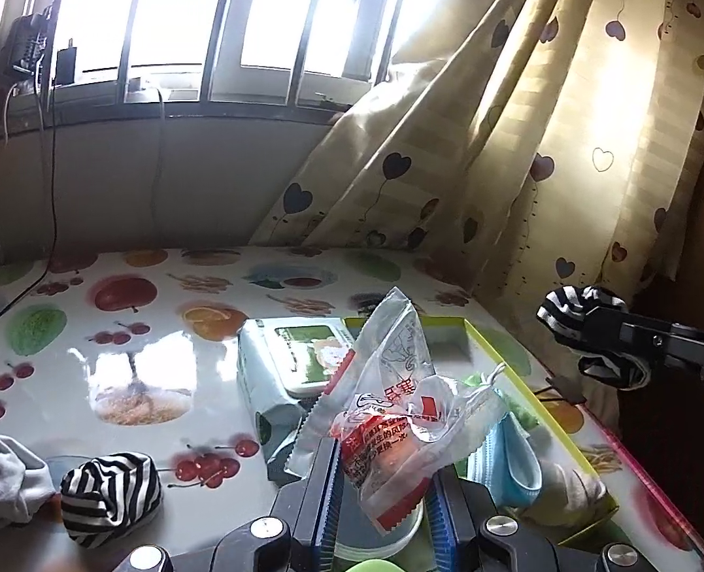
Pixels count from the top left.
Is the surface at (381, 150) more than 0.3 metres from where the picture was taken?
yes
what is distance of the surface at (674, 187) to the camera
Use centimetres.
~70.0 centimetres
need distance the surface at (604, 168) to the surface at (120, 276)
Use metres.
~0.893 metres
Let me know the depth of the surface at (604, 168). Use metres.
~0.698 metres
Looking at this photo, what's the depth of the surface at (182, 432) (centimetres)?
~28.1 centimetres
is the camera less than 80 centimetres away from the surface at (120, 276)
yes
